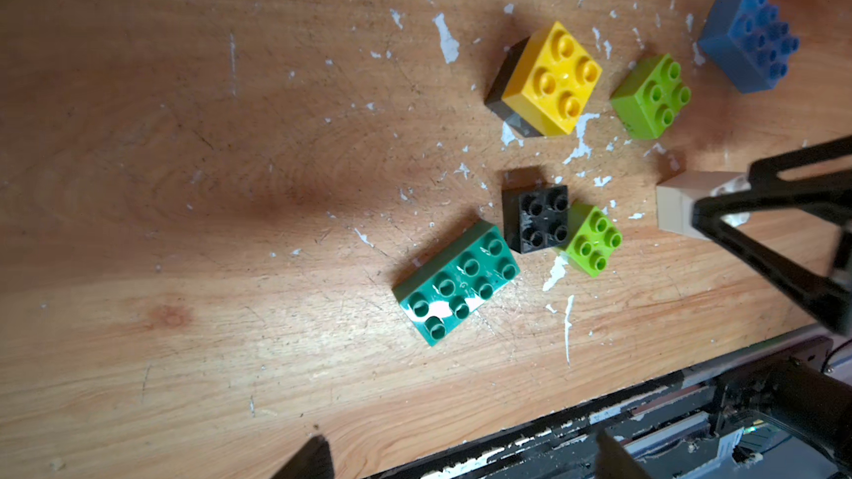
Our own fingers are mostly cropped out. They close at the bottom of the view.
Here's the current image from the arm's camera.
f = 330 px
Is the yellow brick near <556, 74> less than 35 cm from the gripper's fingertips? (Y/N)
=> Y
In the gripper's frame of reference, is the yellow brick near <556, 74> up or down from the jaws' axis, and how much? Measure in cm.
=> Up 9.1 cm
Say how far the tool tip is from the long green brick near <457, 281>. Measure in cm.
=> 9.2 cm
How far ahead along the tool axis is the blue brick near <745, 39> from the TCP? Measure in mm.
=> 185 mm
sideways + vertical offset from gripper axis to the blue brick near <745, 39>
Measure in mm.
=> Right 182 mm, then up 111 mm
